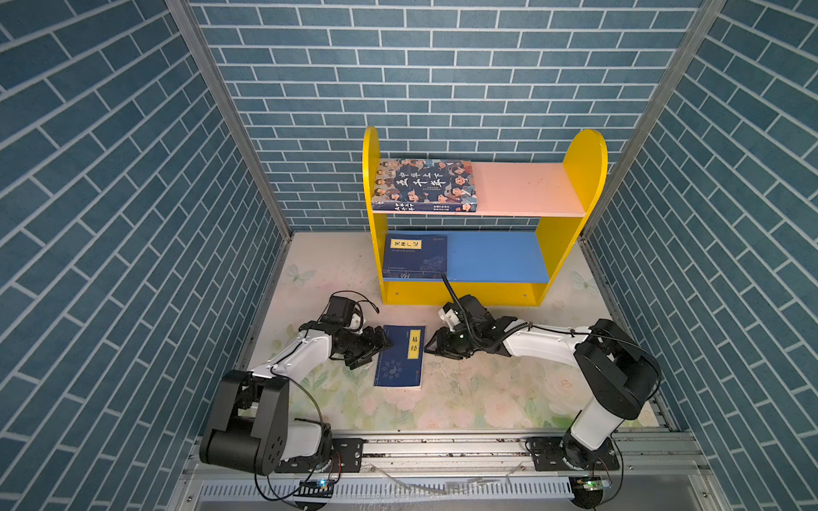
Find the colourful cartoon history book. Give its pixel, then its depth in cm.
(401, 185), 73.5 cm
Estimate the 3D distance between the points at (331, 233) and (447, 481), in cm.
92.6
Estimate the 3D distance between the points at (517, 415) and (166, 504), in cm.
83.1
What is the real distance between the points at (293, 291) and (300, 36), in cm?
74.1
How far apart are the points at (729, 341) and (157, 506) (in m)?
1.275
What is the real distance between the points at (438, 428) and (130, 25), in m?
1.100
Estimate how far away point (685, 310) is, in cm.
79.7
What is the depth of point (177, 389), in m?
0.715
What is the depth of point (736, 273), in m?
0.665
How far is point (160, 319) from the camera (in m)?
0.670
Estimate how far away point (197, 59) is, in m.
0.793
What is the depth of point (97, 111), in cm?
55.2
